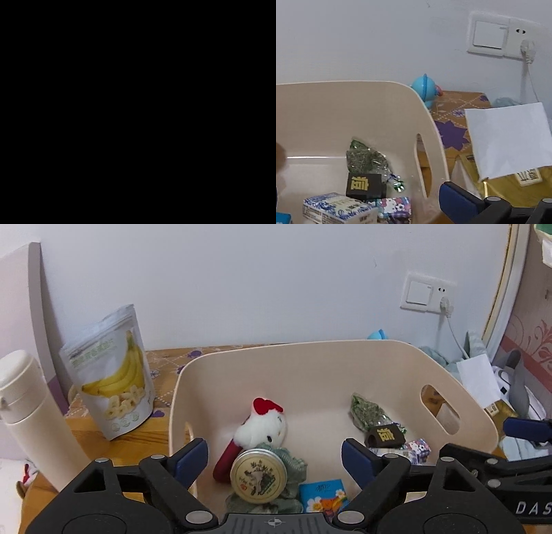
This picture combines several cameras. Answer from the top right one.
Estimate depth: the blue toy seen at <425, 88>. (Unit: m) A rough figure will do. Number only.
0.43
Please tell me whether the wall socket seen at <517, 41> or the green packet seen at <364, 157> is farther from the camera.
wall socket
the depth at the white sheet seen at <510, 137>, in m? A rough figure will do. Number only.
0.28
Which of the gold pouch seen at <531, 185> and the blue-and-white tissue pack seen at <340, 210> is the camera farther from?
gold pouch
